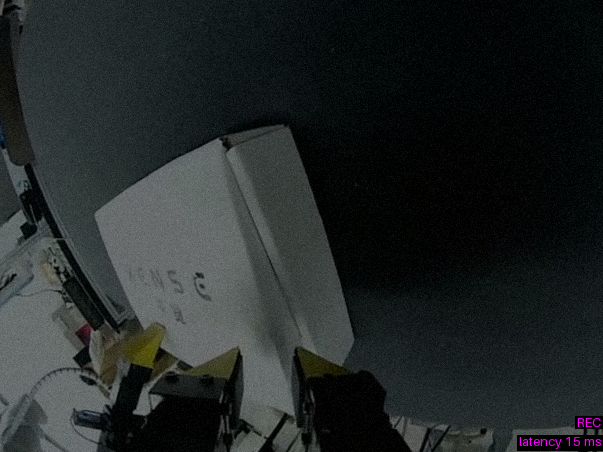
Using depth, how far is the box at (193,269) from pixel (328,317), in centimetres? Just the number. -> 7.2
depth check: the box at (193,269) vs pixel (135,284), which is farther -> pixel (135,284)
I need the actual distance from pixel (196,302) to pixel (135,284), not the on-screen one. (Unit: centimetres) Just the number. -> 8.8
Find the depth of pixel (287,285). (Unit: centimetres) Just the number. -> 10.6
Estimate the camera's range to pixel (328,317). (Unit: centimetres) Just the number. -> 13.1
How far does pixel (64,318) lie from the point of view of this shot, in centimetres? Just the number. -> 211.5
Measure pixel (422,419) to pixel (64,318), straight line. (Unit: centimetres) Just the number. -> 362.7
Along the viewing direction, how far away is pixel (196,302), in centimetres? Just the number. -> 13.0
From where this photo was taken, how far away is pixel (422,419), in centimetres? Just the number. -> 16.9
